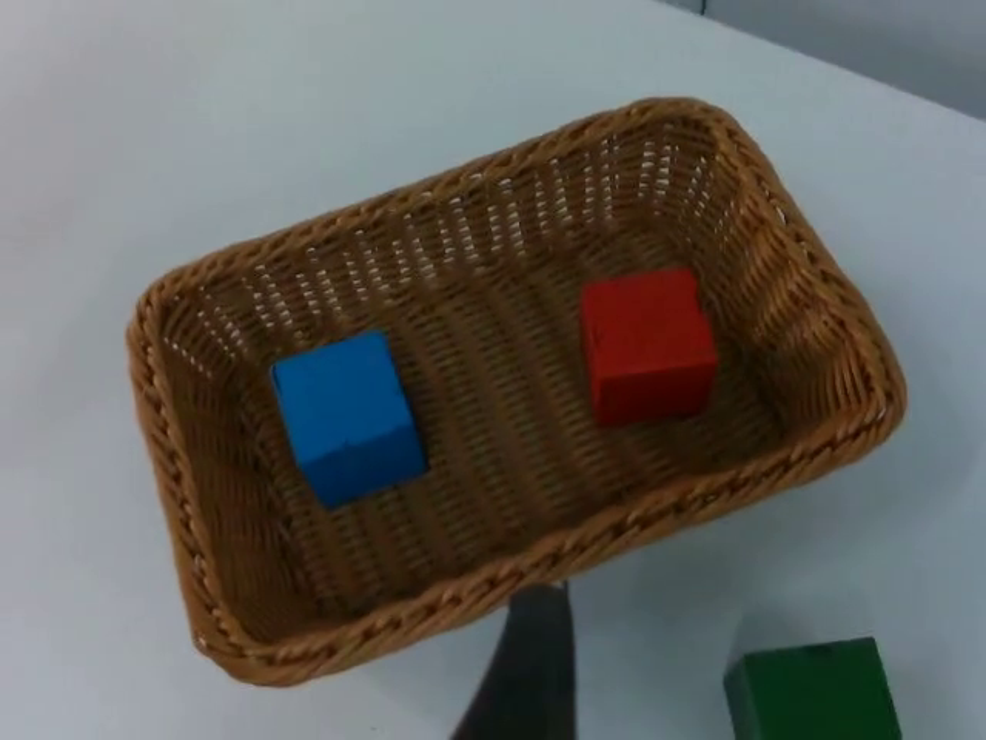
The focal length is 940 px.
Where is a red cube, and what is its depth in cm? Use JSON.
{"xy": [649, 343], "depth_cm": 38.5}
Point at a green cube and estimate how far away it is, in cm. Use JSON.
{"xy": [812, 692], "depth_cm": 33.5}
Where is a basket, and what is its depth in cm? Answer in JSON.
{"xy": [467, 262], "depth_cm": 45.3}
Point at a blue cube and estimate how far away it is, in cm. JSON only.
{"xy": [341, 393], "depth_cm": 38.3}
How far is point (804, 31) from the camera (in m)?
0.553
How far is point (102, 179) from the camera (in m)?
0.525
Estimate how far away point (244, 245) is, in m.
0.418
